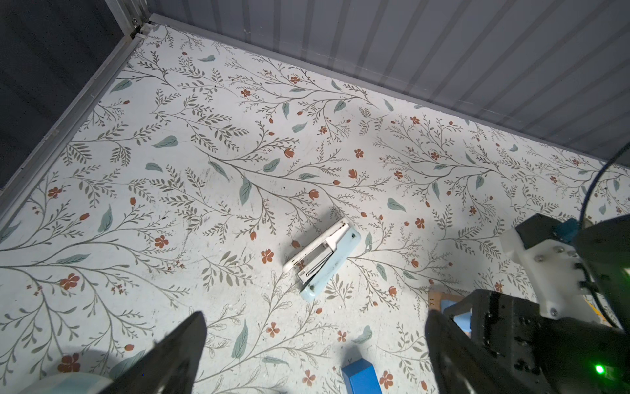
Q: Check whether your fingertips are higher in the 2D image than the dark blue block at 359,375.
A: Yes.
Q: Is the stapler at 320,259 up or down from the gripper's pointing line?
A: Down.
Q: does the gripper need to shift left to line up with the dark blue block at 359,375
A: No.
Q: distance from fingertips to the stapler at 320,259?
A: 17.8 centimeters.
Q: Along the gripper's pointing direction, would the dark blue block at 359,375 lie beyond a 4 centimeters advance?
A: Yes.
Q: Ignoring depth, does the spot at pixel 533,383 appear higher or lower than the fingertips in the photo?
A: Lower.
